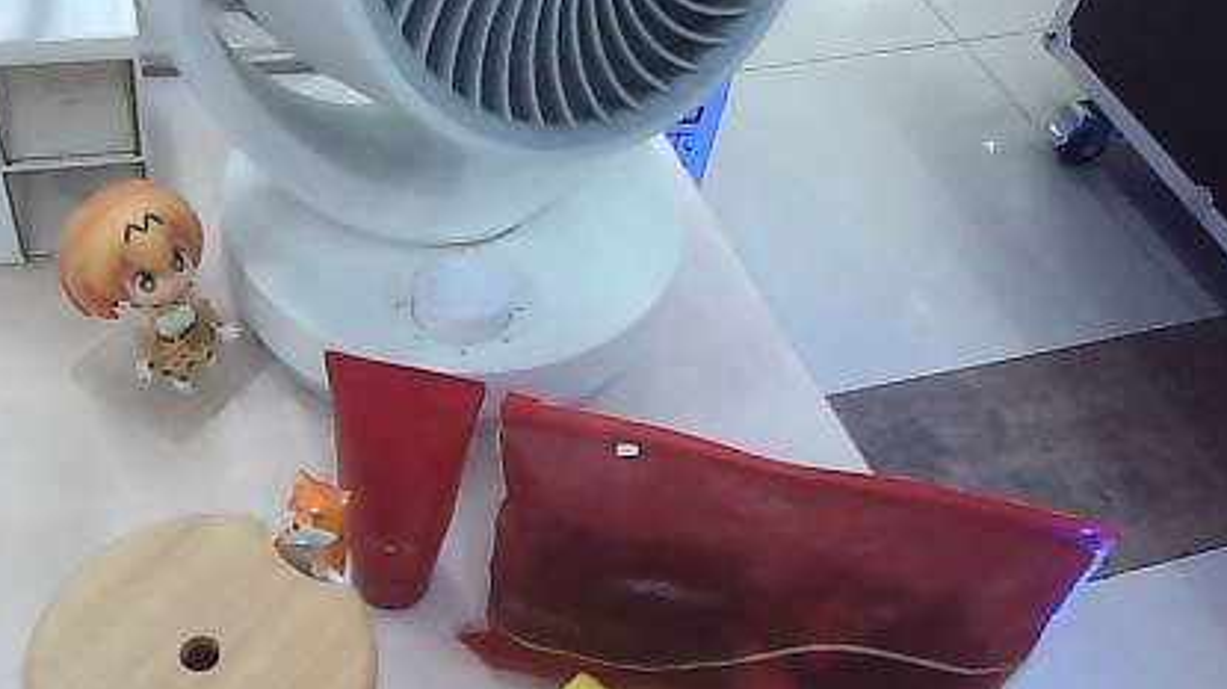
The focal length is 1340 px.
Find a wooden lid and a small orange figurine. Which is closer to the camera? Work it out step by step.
Wooden lid: pixel (196, 675), depth: about 40.0 cm
Small orange figurine: pixel (131, 235), depth: about 50.0 cm
Compare the depths: 40.0 < 50.0
Closer to the camera: wooden lid
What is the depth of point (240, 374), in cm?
58.3
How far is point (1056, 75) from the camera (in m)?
2.109
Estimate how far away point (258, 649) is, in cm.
40.7
